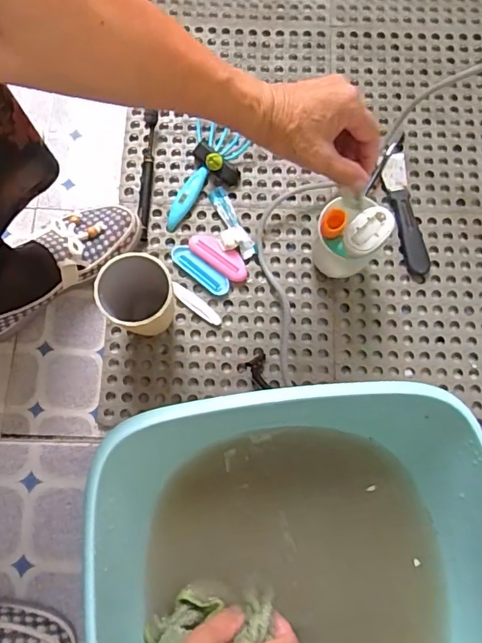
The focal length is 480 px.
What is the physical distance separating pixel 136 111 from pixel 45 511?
523 mm

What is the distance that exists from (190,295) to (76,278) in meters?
0.141

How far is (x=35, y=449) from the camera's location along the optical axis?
472 mm

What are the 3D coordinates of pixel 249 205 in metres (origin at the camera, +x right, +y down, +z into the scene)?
(0.011, -0.156, 0.653)

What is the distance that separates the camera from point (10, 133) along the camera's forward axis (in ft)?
1.344

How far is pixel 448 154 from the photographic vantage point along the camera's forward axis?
68.0cm

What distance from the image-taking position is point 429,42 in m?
0.715

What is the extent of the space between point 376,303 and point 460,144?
0.266 m

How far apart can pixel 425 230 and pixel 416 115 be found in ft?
0.565

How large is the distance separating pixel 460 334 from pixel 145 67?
1.640ft

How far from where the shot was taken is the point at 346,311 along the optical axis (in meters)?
0.624

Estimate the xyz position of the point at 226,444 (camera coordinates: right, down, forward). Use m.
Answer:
(-0.013, 0.116, 0.456)

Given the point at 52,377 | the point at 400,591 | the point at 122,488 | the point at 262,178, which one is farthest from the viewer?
the point at 262,178

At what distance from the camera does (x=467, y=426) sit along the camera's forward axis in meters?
0.387

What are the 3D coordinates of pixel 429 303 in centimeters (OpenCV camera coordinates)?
(24.2, -2.3, 63.0)

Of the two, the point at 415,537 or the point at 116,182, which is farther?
the point at 116,182

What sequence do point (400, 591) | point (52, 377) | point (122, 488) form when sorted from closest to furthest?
1. point (122, 488)
2. point (400, 591)
3. point (52, 377)

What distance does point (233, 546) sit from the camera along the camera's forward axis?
1.478ft

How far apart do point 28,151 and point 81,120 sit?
0.270 m

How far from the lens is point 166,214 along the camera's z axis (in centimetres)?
63.9

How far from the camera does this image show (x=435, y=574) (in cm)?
43.6

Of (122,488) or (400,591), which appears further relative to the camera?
(400,591)

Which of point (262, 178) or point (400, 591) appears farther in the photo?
point (262, 178)
